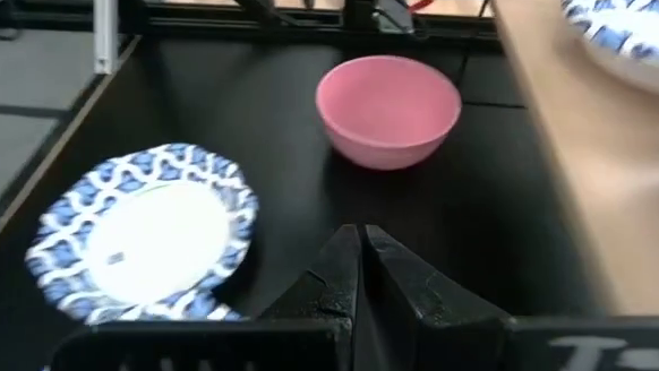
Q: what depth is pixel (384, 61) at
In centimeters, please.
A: around 43.8cm
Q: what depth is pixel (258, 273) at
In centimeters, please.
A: around 33.7cm
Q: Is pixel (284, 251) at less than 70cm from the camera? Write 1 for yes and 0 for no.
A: 1
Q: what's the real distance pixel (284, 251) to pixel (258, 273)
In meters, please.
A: around 0.031m
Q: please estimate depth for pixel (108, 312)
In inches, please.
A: around 10.6in
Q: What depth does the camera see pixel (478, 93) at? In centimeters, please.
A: around 52.2cm
